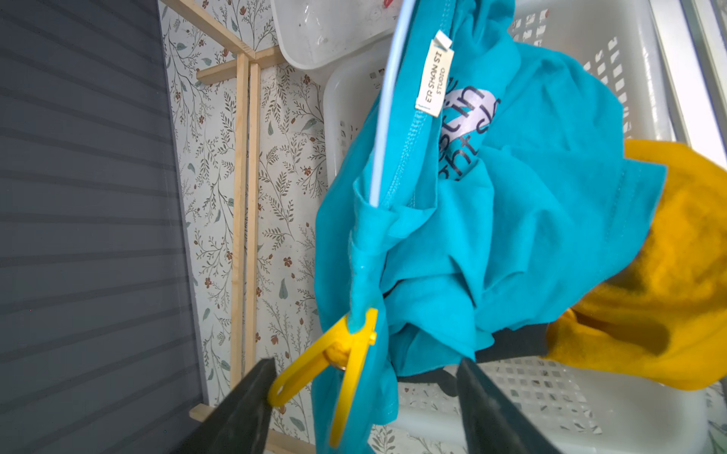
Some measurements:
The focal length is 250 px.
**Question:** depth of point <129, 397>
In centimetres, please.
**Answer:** 41.6 centimeters

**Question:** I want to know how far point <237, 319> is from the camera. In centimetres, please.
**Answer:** 39.7 centimeters

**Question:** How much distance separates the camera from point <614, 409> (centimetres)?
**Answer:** 20.3 centimeters

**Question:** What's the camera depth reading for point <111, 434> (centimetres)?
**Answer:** 38.9 centimeters

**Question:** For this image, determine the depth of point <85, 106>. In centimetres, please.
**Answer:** 43.7 centimeters

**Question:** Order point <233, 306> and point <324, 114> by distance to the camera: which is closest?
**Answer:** point <324, 114>

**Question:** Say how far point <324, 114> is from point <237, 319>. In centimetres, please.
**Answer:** 31.7 centimeters

